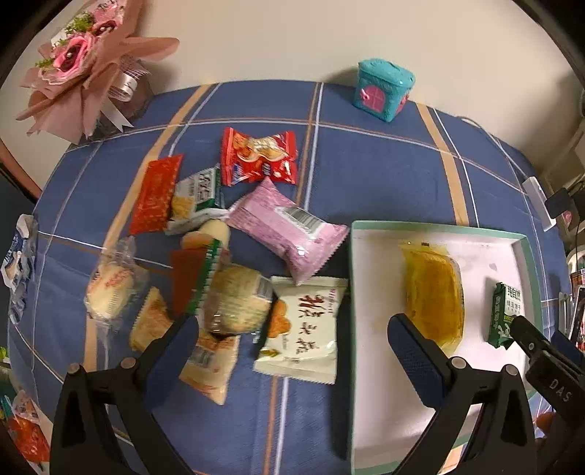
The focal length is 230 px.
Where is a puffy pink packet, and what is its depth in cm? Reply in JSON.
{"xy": [295, 235], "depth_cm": 17.7}
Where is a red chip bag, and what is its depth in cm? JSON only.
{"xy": [251, 159], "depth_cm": 21.1}
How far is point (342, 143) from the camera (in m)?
0.263
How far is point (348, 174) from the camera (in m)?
0.243
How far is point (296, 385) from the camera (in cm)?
16.7
